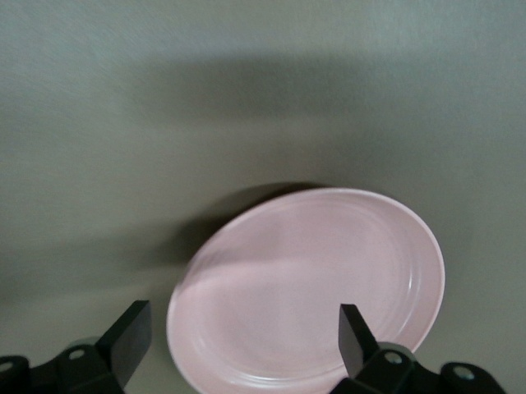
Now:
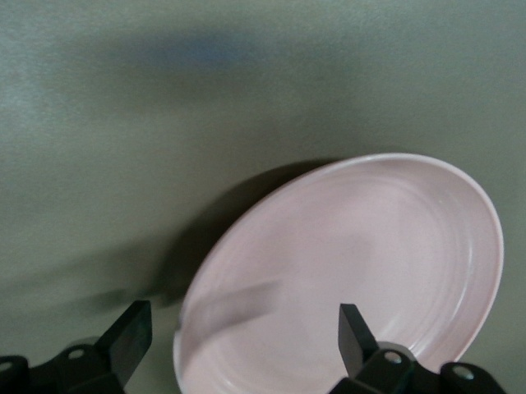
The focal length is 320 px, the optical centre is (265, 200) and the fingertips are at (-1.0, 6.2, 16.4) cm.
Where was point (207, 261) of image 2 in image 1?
[203, 248]
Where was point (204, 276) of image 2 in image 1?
[199, 260]
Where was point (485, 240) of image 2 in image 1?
[432, 274]
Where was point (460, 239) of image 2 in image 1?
[413, 269]
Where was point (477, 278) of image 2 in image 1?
[423, 304]
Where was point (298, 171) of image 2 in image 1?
[290, 188]
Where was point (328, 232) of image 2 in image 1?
[305, 242]
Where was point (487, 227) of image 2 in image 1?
[434, 264]
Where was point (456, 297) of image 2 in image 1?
[405, 316]
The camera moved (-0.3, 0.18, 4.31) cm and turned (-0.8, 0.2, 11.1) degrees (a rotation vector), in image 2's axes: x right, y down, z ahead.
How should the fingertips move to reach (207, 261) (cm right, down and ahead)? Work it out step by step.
Same point in image 1: (203, 248)
Lens distortion: small
Corrected for the turn = (203, 248) rotated by (0.8, -0.2, -11.1) degrees = (212, 255)
Shift in y = 255 − 261 = -6 px, too small to triangulate
Depth by eye ≈ 15.2 cm
Right of the camera = (x − centre x) × depth / focal length = (207 − 265) × 15.2 / 320 = -2.8 cm
Down from the camera = (y − centre y) × depth / focal length = (261 − 200) × 15.2 / 320 = 2.9 cm
Offset = (right, down, depth) − fingertips = (-2.8, 2.9, 15.2) − (-1.0, 6.2, 16.4) = (-1.8, -3.3, -1.2) cm
Would closing now pinch that exact spot? no
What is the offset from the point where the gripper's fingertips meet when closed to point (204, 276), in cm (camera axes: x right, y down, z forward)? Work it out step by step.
Same point in image 1: (199, 260)
Lens distortion: small
Corrected for the turn = (199, 260) rotated by (0.8, -0.2, -11.1) degrees = (210, 267)
Shift in y = 267 − 276 = -9 px, too small to triangulate
Depth by eye ≈ 15.4 cm
Right of the camera = (x − centre x) × depth / focal length = (204 − 265) × 15.4 / 320 = -2.9 cm
Down from the camera = (y − centre y) × depth / focal length = (276 − 200) × 15.4 / 320 = 3.7 cm
Offset = (right, down, depth) − fingertips = (-2.9, 3.7, 15.4) − (-1.0, 6.2, 16.4) = (-1.9, -2.5, -1.0) cm
Would closing now pinch that exact spot? no
